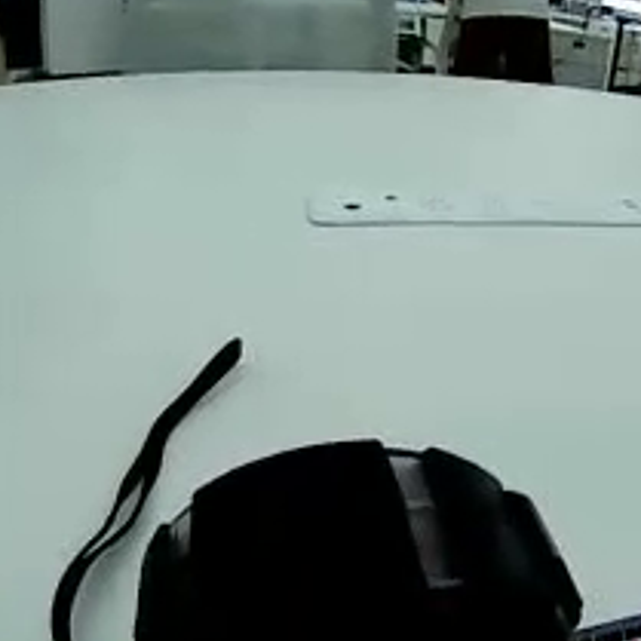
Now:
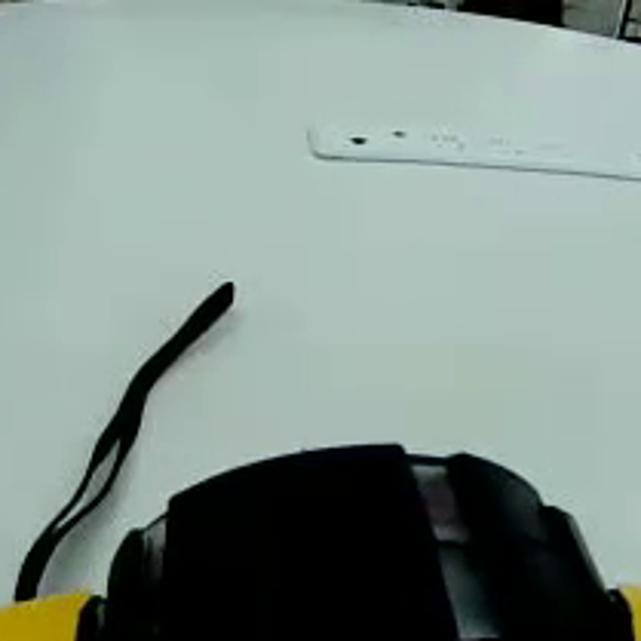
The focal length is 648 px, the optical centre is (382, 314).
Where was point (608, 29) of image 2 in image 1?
[597, 80]
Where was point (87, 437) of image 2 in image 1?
[111, 483]
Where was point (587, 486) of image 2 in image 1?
[584, 507]
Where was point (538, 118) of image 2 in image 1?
[528, 172]
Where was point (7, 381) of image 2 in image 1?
[34, 436]
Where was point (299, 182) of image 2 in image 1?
[300, 247]
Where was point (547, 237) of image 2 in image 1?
[539, 284]
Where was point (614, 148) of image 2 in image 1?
[603, 196]
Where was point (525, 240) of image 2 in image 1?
[519, 288]
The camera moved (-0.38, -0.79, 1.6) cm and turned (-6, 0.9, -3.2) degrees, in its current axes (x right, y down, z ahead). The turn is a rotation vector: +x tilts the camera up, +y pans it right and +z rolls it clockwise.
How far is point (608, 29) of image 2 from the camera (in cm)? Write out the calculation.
Same point in image 1: (597, 80)
Lens distortion: too large to triangulate
Estimated depth ≈ 324.1 cm
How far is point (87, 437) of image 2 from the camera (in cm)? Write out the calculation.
Same point in image 1: (111, 483)
Lens distortion: too large to triangulate
Estimated depth ≈ 18.3 cm
